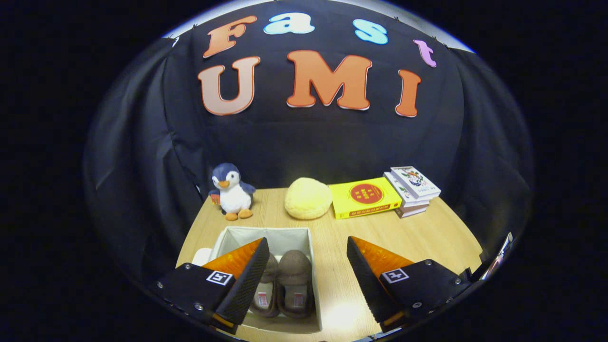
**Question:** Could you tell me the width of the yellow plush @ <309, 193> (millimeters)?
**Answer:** It measures about 154 mm.

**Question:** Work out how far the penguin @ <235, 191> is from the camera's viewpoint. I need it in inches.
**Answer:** It's about 19.4 in away.

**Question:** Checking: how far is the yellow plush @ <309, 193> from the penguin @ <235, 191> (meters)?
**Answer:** 0.255 m or so.

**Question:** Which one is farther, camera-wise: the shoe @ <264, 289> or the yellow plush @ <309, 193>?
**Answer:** Looks like the yellow plush.

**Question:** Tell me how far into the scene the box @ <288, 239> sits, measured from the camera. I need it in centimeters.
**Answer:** The camera is 31.8 cm from the box @ <288, 239>.

